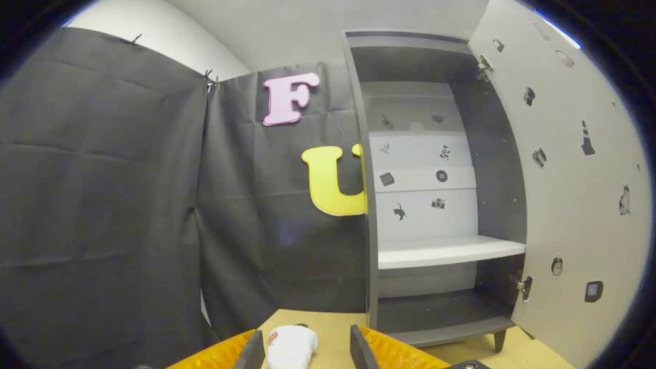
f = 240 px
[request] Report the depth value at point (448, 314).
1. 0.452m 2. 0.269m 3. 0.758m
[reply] 1
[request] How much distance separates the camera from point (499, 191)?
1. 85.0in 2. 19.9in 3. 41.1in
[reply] 2
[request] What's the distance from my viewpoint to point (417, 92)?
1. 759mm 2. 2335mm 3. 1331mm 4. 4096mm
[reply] 1
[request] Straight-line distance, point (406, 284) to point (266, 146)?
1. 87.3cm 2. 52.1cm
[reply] 1
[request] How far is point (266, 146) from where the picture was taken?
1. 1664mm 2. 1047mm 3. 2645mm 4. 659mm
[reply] 2
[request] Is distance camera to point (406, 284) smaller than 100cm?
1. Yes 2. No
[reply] 1
